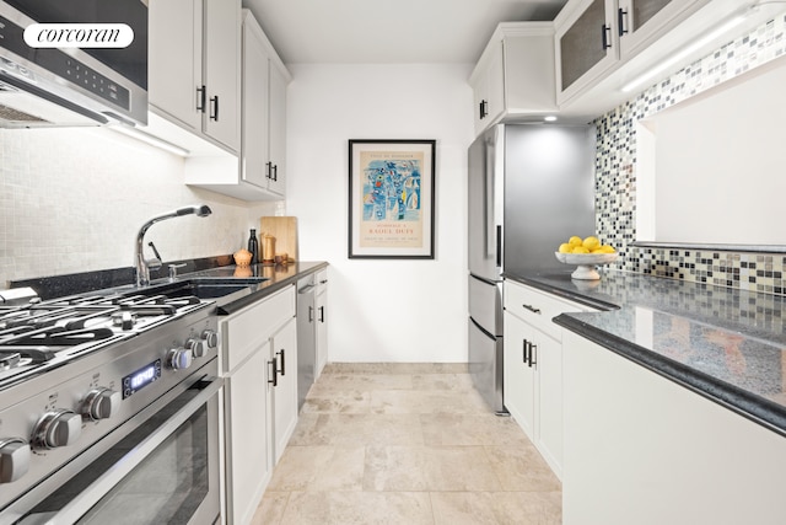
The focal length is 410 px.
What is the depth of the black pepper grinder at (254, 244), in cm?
321.7
